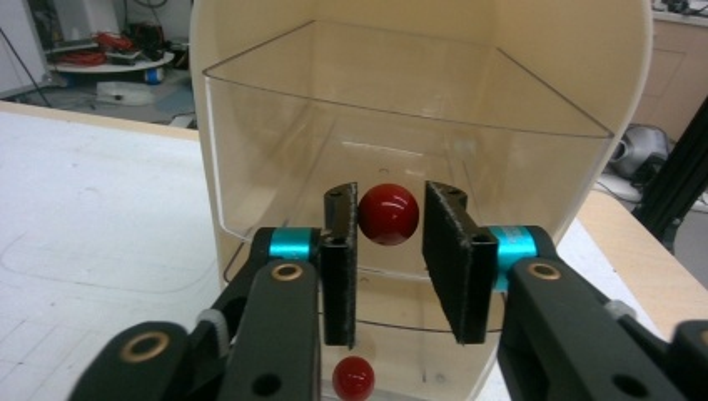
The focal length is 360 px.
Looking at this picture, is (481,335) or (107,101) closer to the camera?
(481,335)

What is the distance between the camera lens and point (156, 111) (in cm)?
199.4

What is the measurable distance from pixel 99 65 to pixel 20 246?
2.53 m

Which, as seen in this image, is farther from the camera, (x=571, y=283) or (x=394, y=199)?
(x=394, y=199)

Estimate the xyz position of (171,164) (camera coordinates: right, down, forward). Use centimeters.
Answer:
(-18.9, -3.7, 37.5)

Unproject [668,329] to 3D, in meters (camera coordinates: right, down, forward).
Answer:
(0.228, 0.094, 0.261)

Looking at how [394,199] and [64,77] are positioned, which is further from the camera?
[64,77]

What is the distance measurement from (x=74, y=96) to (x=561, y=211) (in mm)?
2617

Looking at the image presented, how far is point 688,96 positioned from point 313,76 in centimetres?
249.0

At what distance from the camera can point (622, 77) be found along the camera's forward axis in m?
0.10

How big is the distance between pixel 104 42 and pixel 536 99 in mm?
2970

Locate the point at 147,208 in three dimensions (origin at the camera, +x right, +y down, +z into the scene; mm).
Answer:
(-176, 7, 310)

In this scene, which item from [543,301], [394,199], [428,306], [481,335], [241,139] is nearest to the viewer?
[543,301]

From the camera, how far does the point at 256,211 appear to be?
16.1 centimetres

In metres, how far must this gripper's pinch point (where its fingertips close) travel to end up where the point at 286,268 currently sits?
0.05

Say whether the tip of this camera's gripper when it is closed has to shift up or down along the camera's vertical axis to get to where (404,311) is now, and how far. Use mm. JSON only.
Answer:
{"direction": "down", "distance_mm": 63}

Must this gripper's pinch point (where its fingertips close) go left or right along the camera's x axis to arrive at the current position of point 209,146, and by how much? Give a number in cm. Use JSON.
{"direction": "left", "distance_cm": 5.7}

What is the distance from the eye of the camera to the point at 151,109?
78.79 inches

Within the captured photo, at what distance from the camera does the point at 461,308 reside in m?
0.08

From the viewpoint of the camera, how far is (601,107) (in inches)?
4.38

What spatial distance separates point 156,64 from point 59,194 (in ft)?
8.24

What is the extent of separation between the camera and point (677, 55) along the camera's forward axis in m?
1.83

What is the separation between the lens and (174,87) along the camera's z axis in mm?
2354

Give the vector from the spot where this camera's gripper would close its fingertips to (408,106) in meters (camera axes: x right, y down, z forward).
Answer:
(0.029, -0.072, 0.139)

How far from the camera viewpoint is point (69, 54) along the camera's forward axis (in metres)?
2.27

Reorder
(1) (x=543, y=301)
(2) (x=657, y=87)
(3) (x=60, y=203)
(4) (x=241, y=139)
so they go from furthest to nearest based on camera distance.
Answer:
1. (2) (x=657, y=87)
2. (3) (x=60, y=203)
3. (4) (x=241, y=139)
4. (1) (x=543, y=301)

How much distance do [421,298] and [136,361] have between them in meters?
0.20
